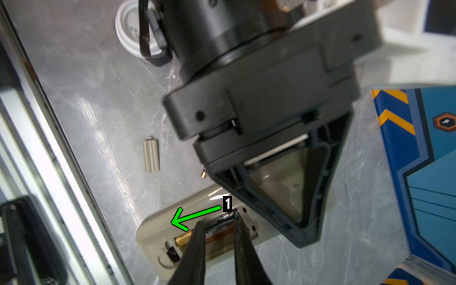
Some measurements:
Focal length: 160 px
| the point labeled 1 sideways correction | left by 30 millimetres |
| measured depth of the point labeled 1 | 101 millimetres |
